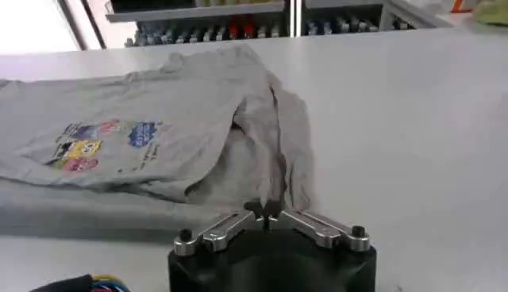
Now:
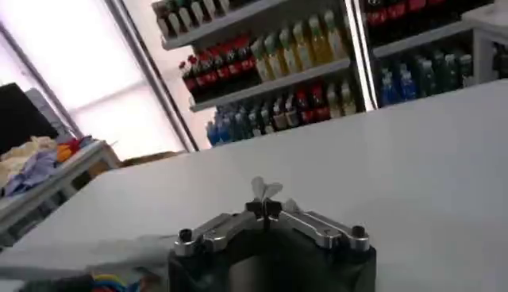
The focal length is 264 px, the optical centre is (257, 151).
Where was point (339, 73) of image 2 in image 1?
[273, 16]
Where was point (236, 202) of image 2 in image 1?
[174, 87]
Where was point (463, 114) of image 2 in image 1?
[366, 47]
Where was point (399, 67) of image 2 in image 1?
[324, 24]
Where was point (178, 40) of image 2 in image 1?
out of view
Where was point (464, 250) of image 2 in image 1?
[351, 116]
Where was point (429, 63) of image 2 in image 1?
[347, 25]
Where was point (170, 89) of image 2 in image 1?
out of view
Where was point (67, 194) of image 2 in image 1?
out of view
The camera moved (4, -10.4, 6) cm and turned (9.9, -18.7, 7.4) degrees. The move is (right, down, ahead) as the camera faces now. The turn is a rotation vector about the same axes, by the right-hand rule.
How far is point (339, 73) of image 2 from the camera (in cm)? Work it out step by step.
Same point in image 1: (273, 16)
Lens distortion: small
With the camera's turn undone = (273, 16) rotated by (-9.9, 18.7, -7.4) degrees = (345, 57)
Parallax in y = 57 - 73 = -16 px
Pixels from centre = 57 - 151 = -94 px
Depth = (focal length × move down - pixels from centre × move ahead) / parallax = (264 × (-10.4) - (-94) × 6) / (-16) = (-2745.6 - (-564)) / (-16) = -2181.6 / (-16) = 136.3 cm
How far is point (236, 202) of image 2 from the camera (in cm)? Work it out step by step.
Same point in image 1: (174, 87)
Lens distortion: small
With the camera's turn undone = (174, 87) rotated by (-9.9, 18.7, -7.4) degrees = (259, 141)
Parallax in y = 141 - 202 = -61 px
Pixels from centre = 141 - 151 = -10 px
Depth = (focal length × move down - pixels from centre × move ahead) / parallax = (264 × (-10.4) - (-10) × 6) / (-61) = (-2745.6 - (-60)) / (-61) = -2685.6 / (-61) = 44.0 cm
